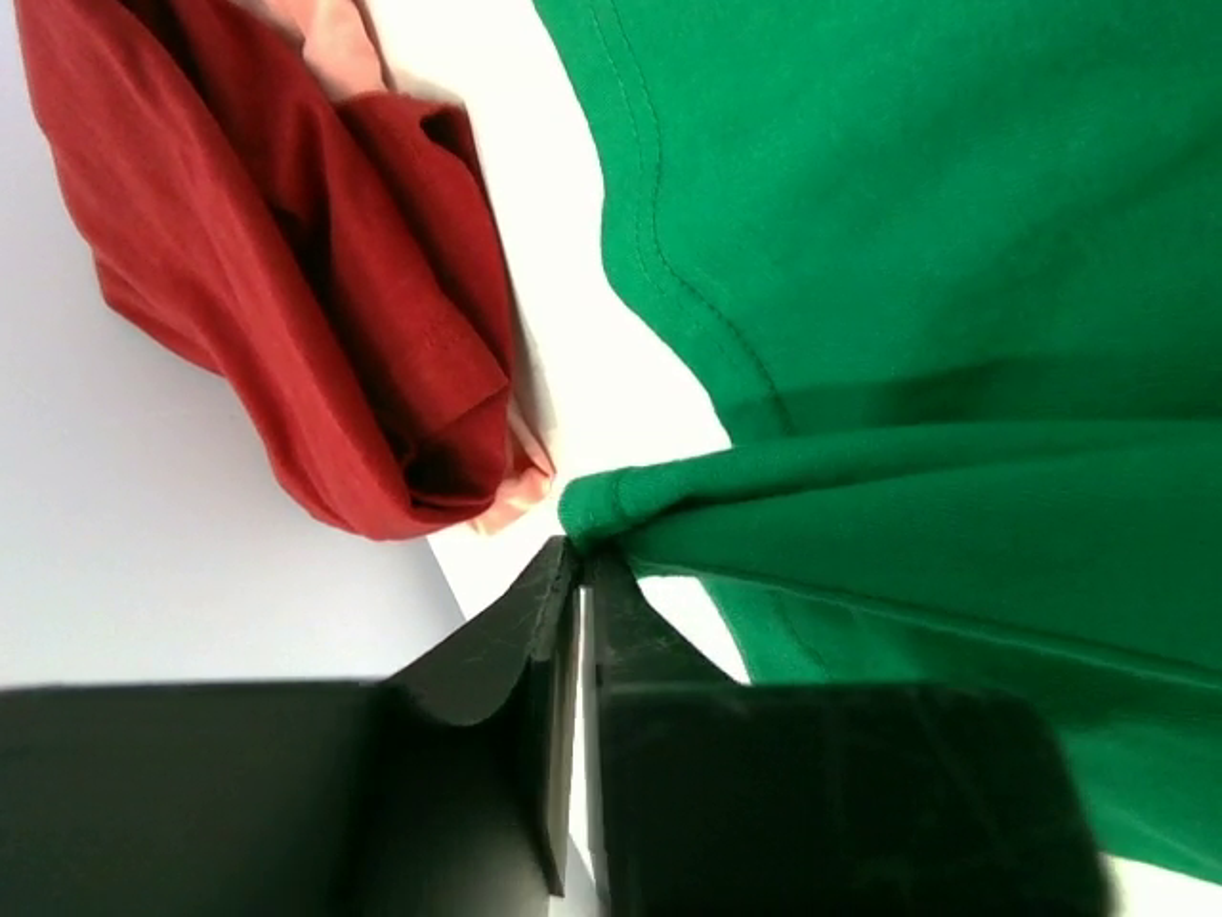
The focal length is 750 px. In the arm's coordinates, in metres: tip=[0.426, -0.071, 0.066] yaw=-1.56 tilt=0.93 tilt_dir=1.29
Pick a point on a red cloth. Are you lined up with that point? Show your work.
Red cloth: pixel (302, 243)
Going straight down, the gripper lands at: (712, 483)
Gap right in the picture ≈ -0.141 m
Gap up in the picture ≈ 0.023 m
Picture right, in the arm's axes = (cos(yaw), sin(yaw)) = (cos(-1.56), sin(-1.56)) = (0.011, -1.000)
Picture up, in the arm's axes = (-sin(yaw), cos(yaw)) = (1.000, 0.011)
Move = gap right × picture right + gap up × picture up = -0.141 × (0.011, -1.000) + 0.023 × (1.000, 0.011) = (0.021, 0.141) m
New position = tip + move = (0.426, -0.071) + (0.021, 0.141) = (0.447, 0.070) m
Length of the move = √(0.021² + 0.141²) = 0.143 m
Lined up (within 0.02 m)? 0.143 ≥ 0.02, so no
